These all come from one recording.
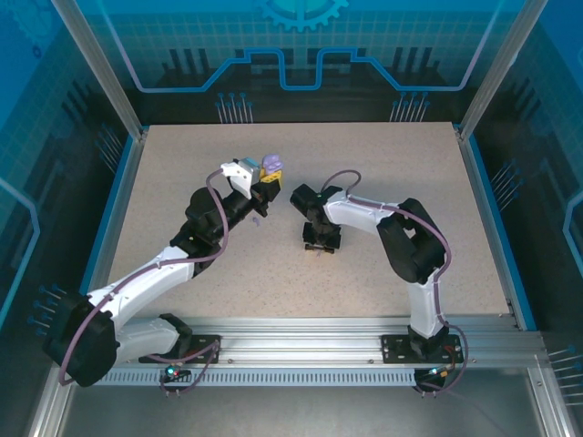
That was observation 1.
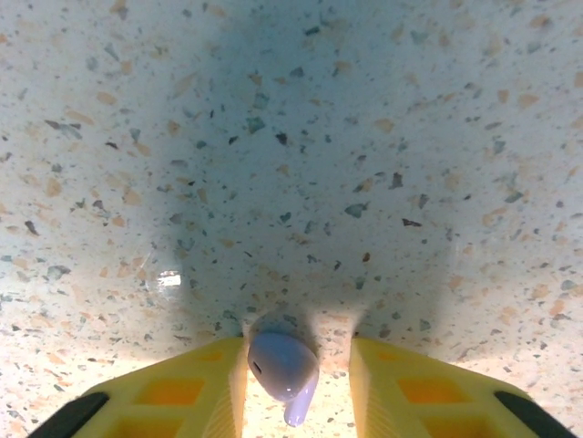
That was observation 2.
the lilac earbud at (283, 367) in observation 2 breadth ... 1.5cm
